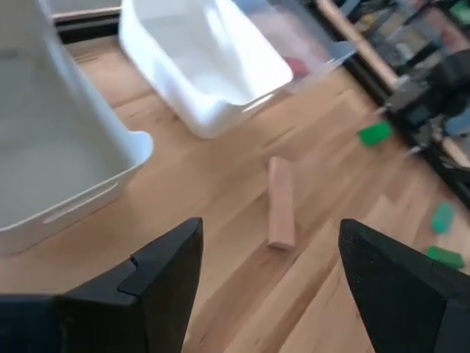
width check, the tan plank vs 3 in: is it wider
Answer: No
